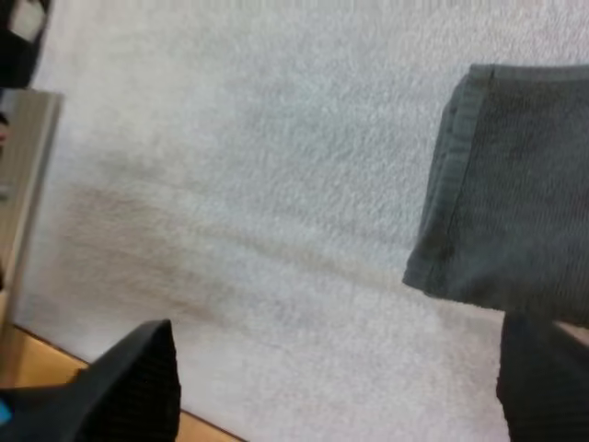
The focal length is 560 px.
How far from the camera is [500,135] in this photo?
34.5 centimetres

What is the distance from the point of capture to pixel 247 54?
19.03 inches

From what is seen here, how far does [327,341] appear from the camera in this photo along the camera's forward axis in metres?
0.40

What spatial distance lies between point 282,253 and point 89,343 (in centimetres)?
23.6

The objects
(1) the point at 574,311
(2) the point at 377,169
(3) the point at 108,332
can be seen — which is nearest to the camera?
(1) the point at 574,311

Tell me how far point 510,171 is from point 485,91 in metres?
0.05

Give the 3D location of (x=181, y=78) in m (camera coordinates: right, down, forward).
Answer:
(-0.111, -0.141, 0.525)

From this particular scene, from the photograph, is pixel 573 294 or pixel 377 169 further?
pixel 377 169

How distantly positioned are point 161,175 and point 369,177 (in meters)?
0.22

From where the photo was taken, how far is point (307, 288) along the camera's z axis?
16.29 inches

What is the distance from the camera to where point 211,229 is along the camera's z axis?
476 mm

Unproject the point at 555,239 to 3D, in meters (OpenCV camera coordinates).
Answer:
(0.144, 0.006, 0.321)

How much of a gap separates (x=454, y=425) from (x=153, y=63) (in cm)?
42.4

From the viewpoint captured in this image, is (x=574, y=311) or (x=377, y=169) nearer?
(x=574, y=311)

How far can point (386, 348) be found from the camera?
372mm

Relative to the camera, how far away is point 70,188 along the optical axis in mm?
595

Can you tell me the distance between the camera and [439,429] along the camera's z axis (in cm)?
34.4

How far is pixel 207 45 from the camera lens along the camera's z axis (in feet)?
1.68

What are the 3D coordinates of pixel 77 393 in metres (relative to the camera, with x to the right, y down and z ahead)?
(-0.032, 0.023, 0.081)

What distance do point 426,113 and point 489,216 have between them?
89mm

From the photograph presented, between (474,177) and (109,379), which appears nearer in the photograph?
(109,379)

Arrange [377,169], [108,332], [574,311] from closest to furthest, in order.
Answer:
[574,311], [377,169], [108,332]

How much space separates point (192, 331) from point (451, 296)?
227 mm
